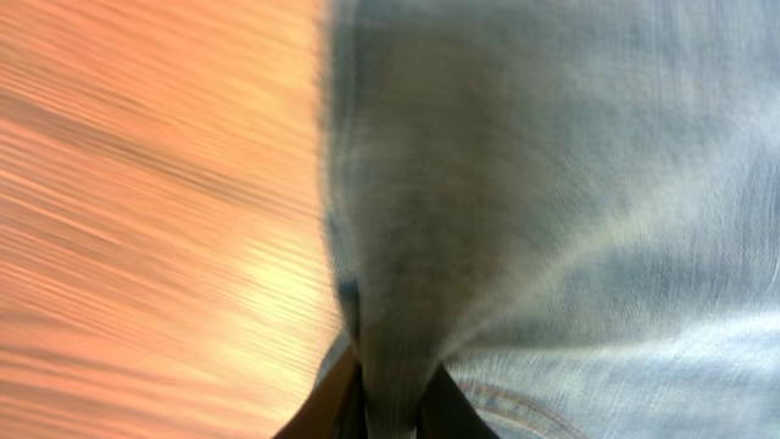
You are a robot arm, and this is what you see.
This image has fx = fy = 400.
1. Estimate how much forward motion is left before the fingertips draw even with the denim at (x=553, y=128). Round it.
Around 6 centimeters.
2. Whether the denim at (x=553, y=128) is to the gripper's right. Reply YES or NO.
YES.
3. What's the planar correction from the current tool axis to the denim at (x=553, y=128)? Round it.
Right by 5 centimeters and up by 4 centimeters.
